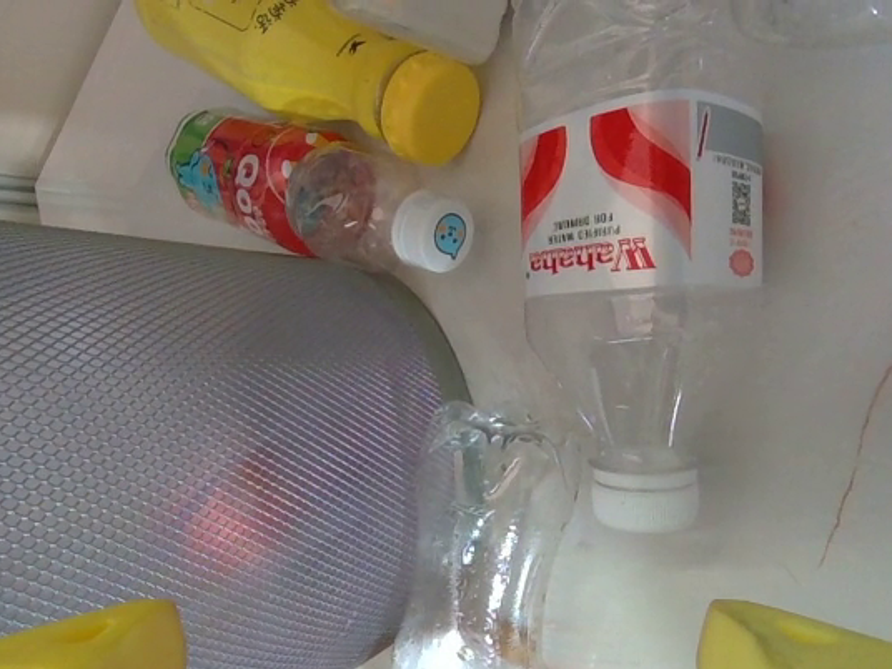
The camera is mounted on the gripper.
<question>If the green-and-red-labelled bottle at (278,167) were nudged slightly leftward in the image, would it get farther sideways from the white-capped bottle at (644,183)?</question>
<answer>Yes.</answer>
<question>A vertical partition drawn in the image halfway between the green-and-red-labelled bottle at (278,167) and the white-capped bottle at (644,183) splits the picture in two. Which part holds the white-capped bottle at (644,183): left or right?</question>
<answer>Right.</answer>
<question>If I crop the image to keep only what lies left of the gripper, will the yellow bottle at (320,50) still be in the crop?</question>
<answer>Yes.</answer>
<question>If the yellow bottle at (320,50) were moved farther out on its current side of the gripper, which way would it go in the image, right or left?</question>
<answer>Left.</answer>
